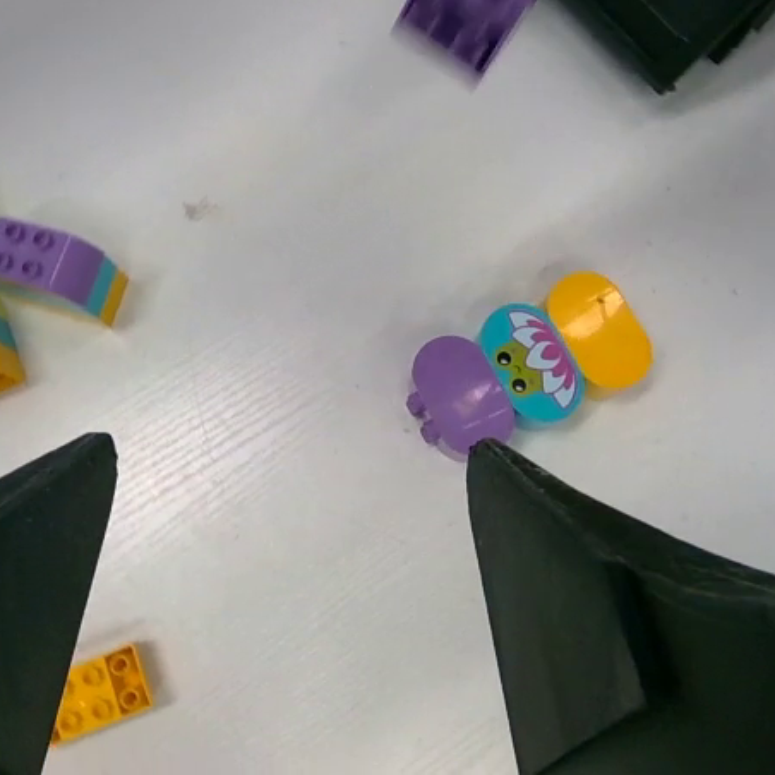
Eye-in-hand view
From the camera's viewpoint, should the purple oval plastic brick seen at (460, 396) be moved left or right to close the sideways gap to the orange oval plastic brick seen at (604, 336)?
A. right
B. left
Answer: A
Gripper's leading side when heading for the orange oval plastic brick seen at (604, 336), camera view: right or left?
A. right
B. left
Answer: A
